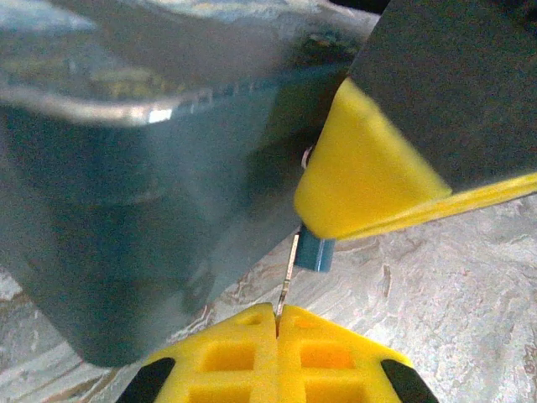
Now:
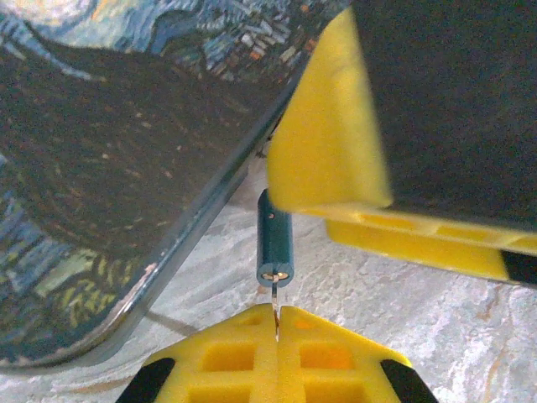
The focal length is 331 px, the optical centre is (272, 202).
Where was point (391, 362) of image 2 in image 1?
on the gripper
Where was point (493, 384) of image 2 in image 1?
out of view
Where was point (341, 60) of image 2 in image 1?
moved
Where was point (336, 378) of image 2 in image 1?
on the gripper
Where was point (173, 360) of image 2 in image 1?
on the gripper
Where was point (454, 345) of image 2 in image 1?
out of view
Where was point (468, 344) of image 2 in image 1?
out of view
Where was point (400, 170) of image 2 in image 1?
moved
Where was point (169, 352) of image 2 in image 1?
on the gripper
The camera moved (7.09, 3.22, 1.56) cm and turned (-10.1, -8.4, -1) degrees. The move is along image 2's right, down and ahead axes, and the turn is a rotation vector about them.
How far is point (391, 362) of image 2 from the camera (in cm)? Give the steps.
Match in image 1: it moves with the camera, so can't triangulate
Estimated depth ≈ 6.2 cm
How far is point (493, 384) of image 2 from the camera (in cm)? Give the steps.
Match in image 1: out of view, so can't triangulate
Estimated depth ≈ 15.8 cm
